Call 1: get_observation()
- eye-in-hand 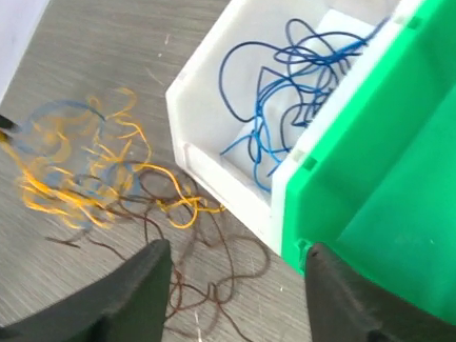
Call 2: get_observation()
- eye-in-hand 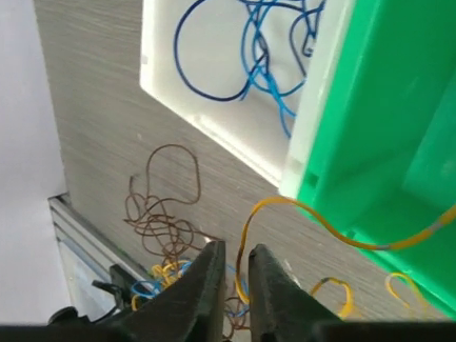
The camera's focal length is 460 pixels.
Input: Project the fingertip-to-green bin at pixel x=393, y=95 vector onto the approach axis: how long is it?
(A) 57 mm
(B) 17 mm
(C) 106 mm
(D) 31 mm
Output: A
